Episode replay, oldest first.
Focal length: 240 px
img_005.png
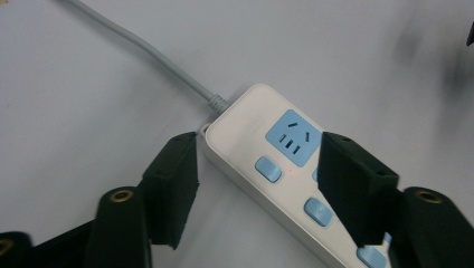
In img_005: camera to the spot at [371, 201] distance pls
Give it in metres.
0.070 m
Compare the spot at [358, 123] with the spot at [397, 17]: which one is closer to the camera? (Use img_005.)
The spot at [358, 123]
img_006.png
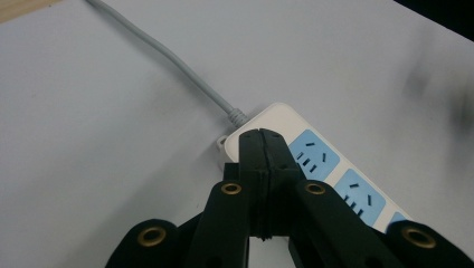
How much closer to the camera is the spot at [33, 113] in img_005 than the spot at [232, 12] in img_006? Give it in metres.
0.105 m
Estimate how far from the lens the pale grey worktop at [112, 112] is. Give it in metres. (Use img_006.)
0.192 m
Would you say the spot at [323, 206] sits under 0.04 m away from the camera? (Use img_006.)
No
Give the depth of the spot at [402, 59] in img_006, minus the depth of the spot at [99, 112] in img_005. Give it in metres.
0.126 m
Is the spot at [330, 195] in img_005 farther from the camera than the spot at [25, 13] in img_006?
No
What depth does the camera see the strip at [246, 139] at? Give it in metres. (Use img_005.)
0.170 m
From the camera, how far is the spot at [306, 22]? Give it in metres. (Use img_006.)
0.310 m
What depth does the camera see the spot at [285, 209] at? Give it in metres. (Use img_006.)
0.079 m
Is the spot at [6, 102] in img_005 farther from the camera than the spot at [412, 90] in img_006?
No
